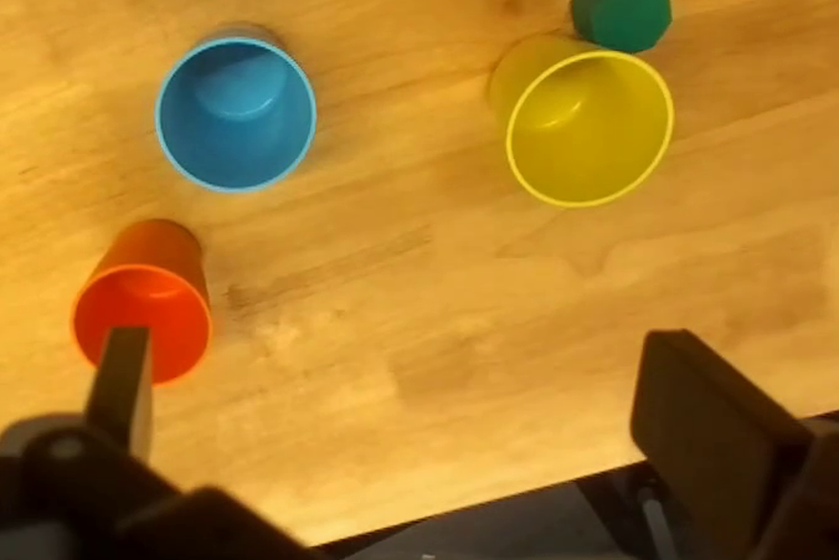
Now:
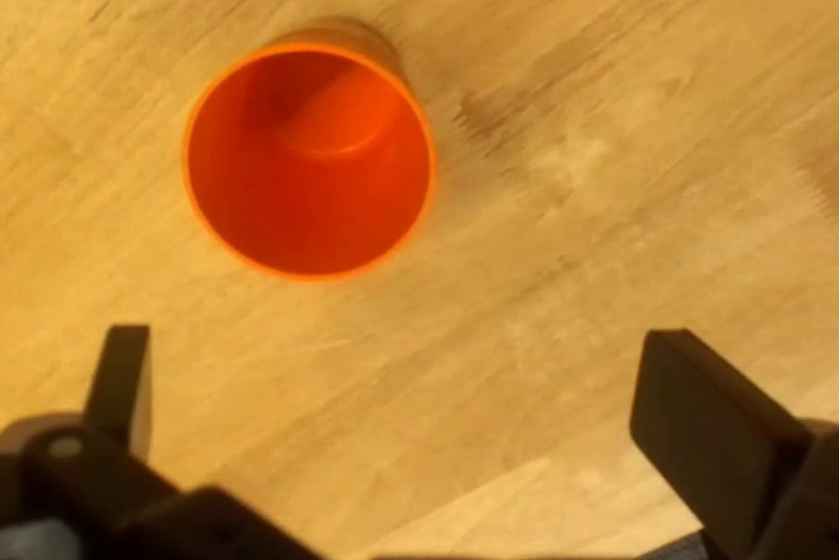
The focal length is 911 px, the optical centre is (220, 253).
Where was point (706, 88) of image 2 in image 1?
[356, 319]
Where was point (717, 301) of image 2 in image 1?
[333, 428]
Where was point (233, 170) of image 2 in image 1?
[93, 303]
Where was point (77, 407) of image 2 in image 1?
out of view
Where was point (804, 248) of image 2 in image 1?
[382, 412]
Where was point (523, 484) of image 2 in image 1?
hidden
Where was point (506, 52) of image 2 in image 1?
[261, 269]
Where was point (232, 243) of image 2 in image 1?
[86, 354]
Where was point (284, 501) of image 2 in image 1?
hidden
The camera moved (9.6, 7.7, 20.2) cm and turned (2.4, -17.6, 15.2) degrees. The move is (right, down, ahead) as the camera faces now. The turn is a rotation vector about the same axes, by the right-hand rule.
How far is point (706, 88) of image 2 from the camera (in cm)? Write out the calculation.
Same point in image 1: (356, 319)
Lens distortion: small
Corrected for the turn = (356, 319) rotated by (-2.4, 17.6, -15.2) degrees = (684, 284)
Parallax in y = 284 − 88 = 196 px
Pixels from centre = 284 − 253 = 31 px
Depth = (focal length × move down − pixels from centre × move ahead) / parallax = (911 × 7.7 − 31 × 20.2) / 196 = (7014.7 − 626.2) / 196 = 6388.5 / 196 = 32.6 cm
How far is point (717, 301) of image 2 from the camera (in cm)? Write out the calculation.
Same point in image 1: (333, 428)
Lens distortion: small
Corrected for the turn = (333, 428) rotated by (-2.4, 17.6, -15.2) degrees = (692, 408)
Parallax in y = 408 − 301 = 107 px
Pixels from centre = 408 − 253 = 155 px
Depth = (focal length × move down − pixels from centre × move ahead) / parallax = (911 × 7.7 − 155 × 20.2) / 107 = (7014.7 − 3131) / 107 = 3883.7 / 107 = 36.3 cm
